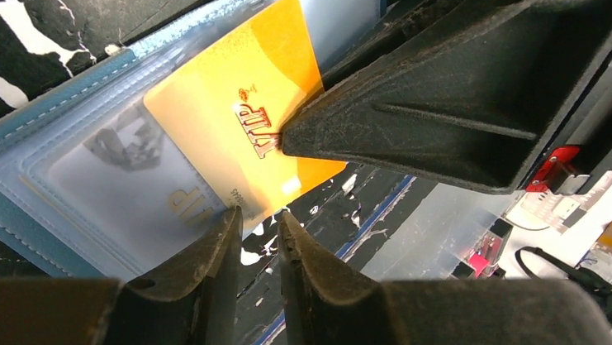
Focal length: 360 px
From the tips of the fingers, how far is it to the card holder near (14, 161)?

Approx. 8.7 centimetres

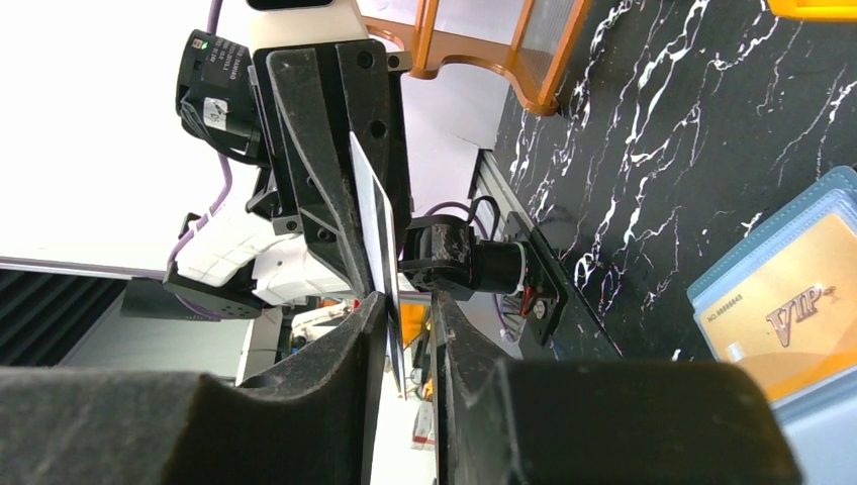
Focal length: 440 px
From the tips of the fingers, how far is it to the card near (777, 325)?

Approx. 17.5 centimetres

